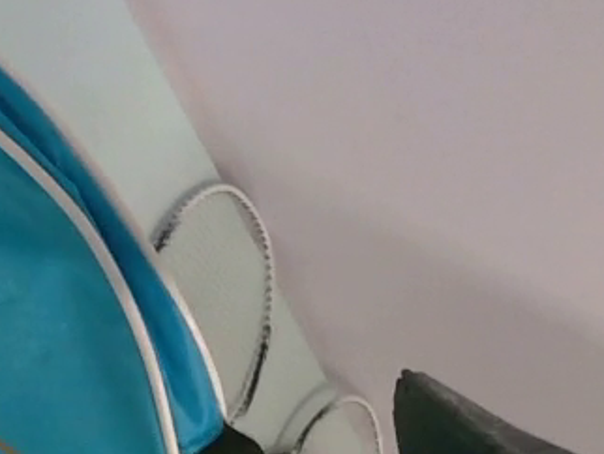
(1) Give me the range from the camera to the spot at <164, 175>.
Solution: 0.609 metres from the camera.
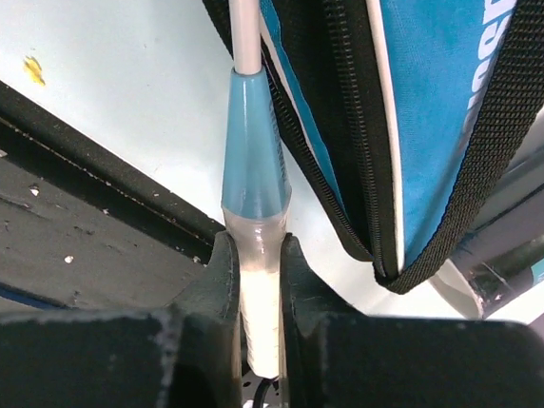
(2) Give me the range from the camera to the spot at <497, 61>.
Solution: 0.115 metres from the camera.
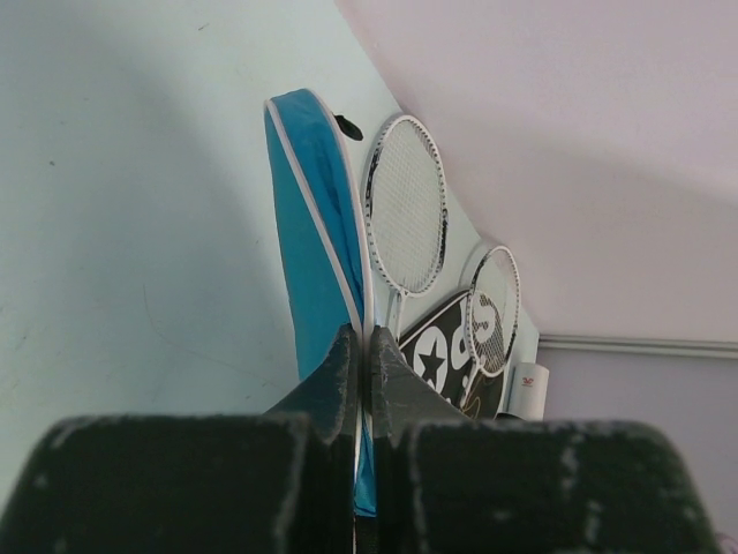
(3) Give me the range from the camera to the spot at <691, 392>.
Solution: 0.902 metres from the camera.
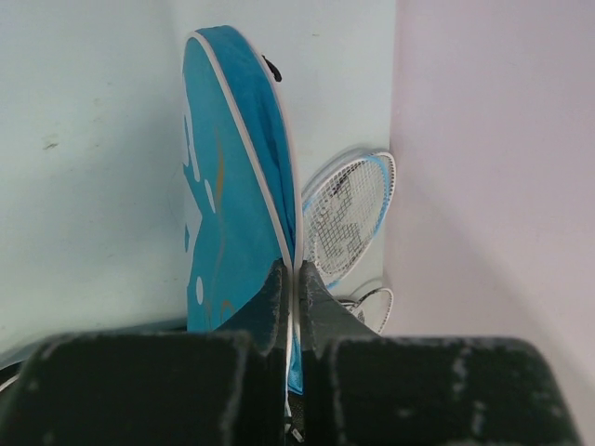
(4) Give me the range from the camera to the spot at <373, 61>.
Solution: 0.503 metres from the camera.
